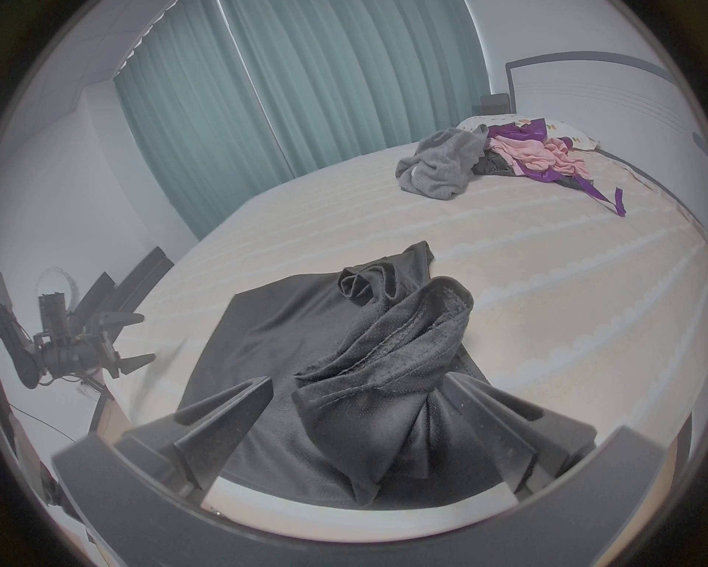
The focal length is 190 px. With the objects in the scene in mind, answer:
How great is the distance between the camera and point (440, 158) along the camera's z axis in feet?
0.930

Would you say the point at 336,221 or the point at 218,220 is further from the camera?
the point at 218,220

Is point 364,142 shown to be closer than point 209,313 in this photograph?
No

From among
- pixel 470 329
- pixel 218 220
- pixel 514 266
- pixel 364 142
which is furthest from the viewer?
pixel 218 220

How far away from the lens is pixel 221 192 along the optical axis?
5.122 feet

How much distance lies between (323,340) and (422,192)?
1.086 ft

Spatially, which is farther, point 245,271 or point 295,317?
point 245,271

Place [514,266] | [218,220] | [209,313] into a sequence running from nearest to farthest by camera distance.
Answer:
[514,266]
[209,313]
[218,220]

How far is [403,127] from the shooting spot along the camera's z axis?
3.765 feet

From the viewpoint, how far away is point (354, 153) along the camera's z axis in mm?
1308

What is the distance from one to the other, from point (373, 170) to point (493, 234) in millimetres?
558

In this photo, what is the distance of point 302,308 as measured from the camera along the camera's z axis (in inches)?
8.14

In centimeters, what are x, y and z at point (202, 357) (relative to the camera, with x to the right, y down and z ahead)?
(-20.2, 9.9, 20.5)

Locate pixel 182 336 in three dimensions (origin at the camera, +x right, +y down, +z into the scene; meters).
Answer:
(-0.316, 0.097, 0.272)

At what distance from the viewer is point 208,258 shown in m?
0.537

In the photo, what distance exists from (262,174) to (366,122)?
969 mm

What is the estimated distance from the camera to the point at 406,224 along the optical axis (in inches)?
11.32

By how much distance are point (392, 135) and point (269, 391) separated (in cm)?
164.4

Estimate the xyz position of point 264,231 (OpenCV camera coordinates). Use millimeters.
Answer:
(-254, -149, 506)

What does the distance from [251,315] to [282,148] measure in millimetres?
1616

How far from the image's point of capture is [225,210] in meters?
1.702

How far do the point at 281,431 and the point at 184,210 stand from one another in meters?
2.654

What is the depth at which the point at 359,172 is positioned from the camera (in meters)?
0.681
